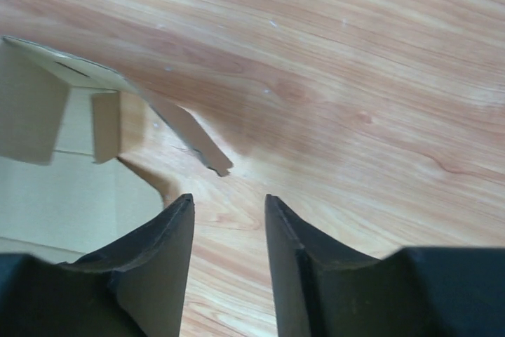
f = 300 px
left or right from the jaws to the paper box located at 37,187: left
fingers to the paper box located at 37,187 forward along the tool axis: 6.5 cm
